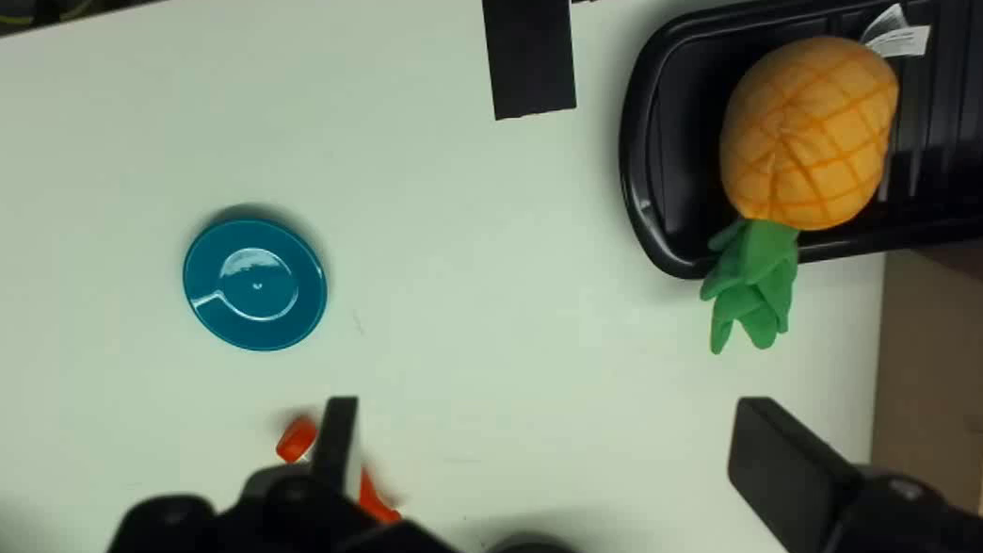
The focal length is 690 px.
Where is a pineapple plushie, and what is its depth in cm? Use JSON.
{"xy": [809, 113], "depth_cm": 36.0}
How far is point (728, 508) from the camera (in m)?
0.53
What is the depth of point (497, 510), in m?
0.54
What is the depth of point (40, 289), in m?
0.49
